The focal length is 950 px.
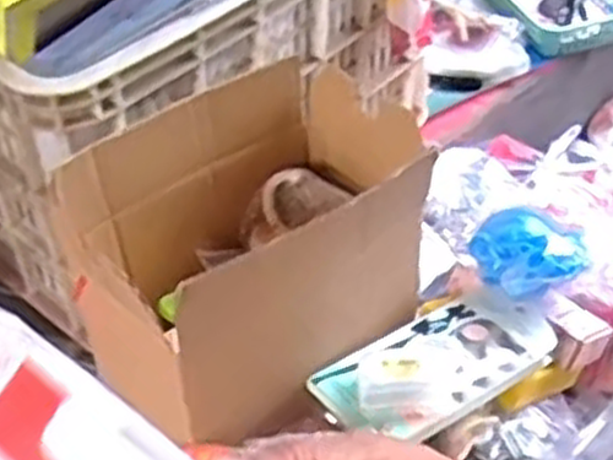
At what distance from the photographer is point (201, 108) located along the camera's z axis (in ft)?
2.323

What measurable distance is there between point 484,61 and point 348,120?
0.512 metres

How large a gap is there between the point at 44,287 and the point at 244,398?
297 millimetres

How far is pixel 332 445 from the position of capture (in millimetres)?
298

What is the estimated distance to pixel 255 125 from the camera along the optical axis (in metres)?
0.745

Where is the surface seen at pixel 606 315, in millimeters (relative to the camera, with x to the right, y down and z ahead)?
(250, 72, 792)

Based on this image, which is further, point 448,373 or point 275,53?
point 275,53

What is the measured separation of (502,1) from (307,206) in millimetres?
606

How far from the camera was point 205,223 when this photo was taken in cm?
76.3

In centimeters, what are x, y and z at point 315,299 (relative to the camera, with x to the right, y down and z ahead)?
(0.7, 5.0, 67.0)

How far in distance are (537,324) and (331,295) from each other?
0.584 ft

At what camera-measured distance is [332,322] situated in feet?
2.307

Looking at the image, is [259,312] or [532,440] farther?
[532,440]

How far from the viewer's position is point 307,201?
77.6 cm

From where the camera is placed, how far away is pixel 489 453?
729 millimetres

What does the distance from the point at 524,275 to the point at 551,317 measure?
0.067 metres

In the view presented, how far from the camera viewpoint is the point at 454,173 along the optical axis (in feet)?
3.214

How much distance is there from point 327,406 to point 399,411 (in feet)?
0.200

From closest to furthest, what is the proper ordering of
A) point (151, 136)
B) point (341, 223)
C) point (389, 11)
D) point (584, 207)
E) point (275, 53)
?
point (341, 223) < point (151, 136) < point (275, 53) < point (389, 11) < point (584, 207)

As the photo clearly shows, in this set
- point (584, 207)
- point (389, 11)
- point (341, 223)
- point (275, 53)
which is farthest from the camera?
point (584, 207)

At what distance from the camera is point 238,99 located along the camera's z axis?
725 mm

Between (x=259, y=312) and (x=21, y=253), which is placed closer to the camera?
(x=259, y=312)

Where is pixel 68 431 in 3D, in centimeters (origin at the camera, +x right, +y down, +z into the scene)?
(-6.8, 5.7, 26.6)
